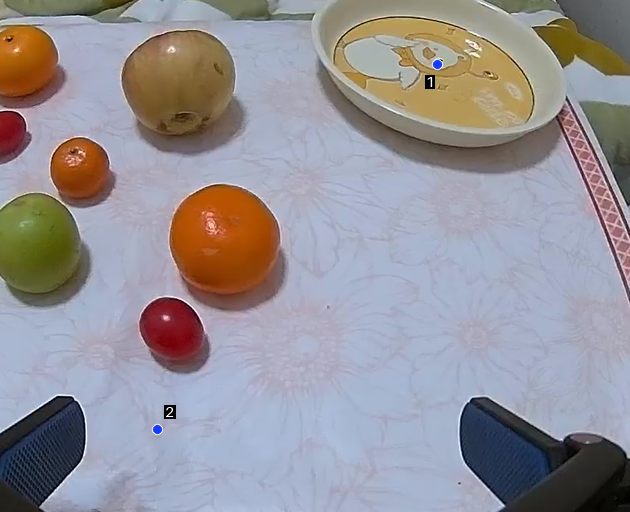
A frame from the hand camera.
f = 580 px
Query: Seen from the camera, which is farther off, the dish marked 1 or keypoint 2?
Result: dish marked 1
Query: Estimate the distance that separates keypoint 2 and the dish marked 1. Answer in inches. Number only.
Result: 13.8
